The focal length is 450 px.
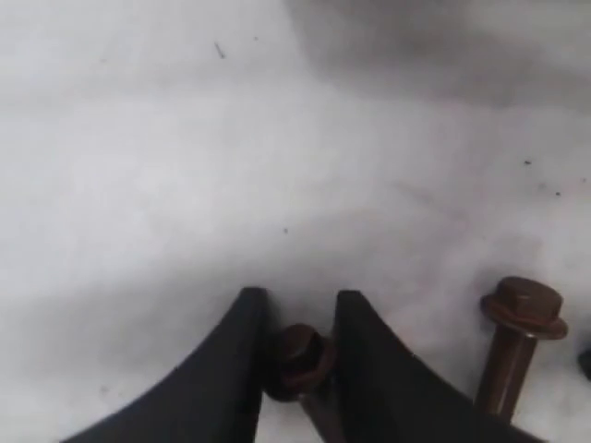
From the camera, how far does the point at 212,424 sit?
0.061m

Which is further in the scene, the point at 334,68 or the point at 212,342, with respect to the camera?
the point at 334,68

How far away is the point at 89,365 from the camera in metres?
0.120

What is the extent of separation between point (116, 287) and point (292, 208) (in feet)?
0.160

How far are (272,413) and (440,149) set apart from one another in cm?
8.3

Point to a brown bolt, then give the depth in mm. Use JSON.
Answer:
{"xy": [301, 354], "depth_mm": 110}

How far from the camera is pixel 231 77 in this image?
4.27 inches

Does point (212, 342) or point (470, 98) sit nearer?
point (212, 342)

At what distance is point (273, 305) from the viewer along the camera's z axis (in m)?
0.119

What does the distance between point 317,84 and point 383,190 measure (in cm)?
3.1

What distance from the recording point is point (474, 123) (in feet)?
0.374

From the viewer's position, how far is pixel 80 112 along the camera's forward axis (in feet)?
0.355

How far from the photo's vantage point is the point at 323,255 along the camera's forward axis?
0.118 meters

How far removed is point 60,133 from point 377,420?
9.3cm

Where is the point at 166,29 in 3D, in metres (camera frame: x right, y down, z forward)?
(-0.030, -0.040, 0.106)

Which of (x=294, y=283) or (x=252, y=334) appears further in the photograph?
(x=294, y=283)

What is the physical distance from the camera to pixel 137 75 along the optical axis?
107 millimetres

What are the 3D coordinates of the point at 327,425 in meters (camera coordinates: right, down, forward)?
(0.008, 0.056, 0.115)
